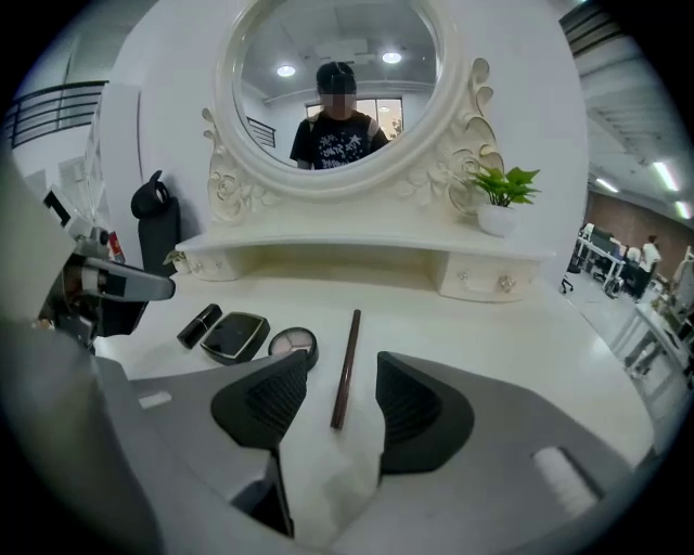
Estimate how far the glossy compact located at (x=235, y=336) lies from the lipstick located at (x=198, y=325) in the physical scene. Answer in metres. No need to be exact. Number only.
0.08
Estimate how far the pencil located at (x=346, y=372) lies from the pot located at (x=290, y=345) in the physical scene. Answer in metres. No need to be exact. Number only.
0.06
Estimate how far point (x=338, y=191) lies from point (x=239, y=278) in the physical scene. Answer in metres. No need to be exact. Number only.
0.27
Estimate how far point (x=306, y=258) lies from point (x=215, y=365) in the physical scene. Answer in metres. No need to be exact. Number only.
0.27
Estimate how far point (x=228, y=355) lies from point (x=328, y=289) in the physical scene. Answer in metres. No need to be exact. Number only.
0.17
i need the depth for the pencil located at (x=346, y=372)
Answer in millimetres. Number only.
139
